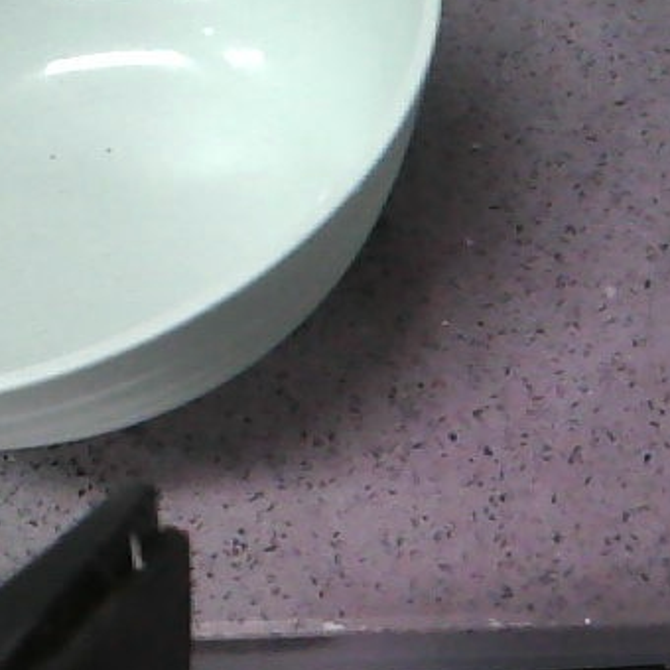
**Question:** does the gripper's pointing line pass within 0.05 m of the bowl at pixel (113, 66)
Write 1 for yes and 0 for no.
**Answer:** 0

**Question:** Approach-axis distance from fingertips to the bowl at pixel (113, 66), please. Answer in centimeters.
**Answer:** About 21.4 cm, forward only.

